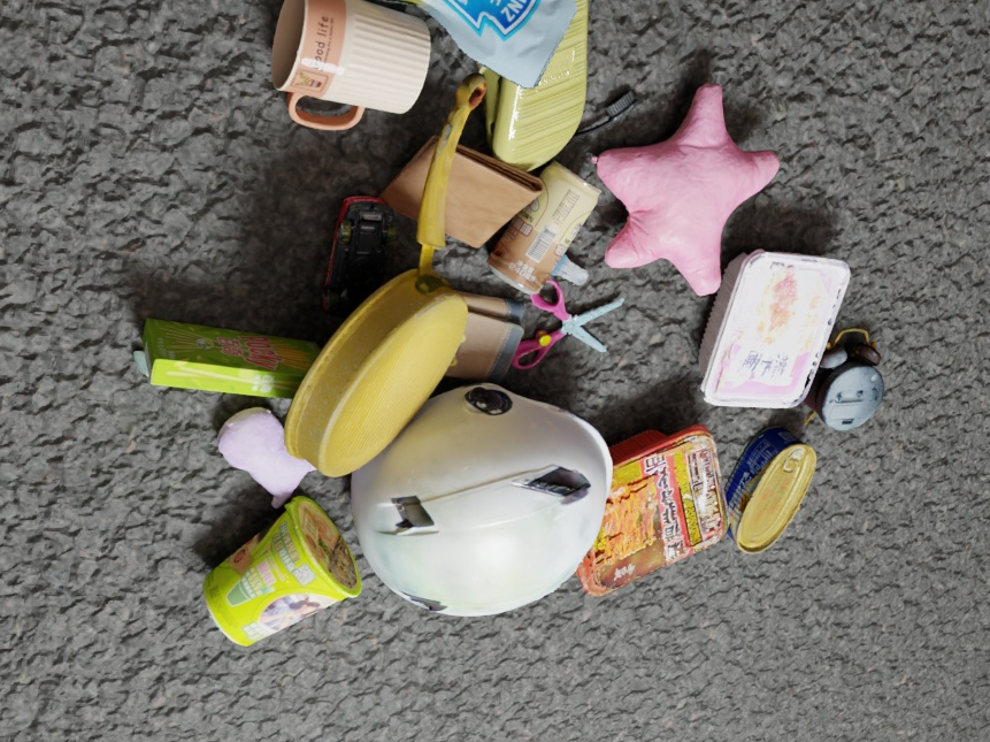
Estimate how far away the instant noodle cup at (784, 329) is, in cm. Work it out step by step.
Endpoints: (794, 254), (743, 408)
True size ~ 17.2 cm
Size in the image = sqrt((794 - 743)**2 + (408 - 254)**2) = 162 px
Focal length ~ 1060 px
Distance = focal length * true size / size in the image = 1060 * 17.2 / 162 = 112.5 cm
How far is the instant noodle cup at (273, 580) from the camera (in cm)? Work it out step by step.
Endpoints: (208, 610), (345, 540)
True size ~ 14.9 cm
Size in the image = sqrt((345 - 208)**2 + (610 - 540)**2) = 154 px
Distance = focal length * true size / size in the image = 1060 * 14.9 / 154 = 102.6 cm
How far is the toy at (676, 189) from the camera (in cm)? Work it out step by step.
Endpoints: (703, 85), (703, 296)
True size ~ 20.1 cm
Size in the image = 296 - 85 = 211 px
Distance = focal length * true size / size in the image = 1060 * 20.1 / 211 = 101.0 cm
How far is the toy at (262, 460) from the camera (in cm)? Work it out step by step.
Endpoints: (229, 418), (298, 485)
True size ~ 9.1 cm
Size in the image = sqrt((298 - 229)**2 + (485 - 418)**2) = 96 px
Distance = focal length * true size / size in the image = 1060 * 9.1 / 96 = 100.5 cm
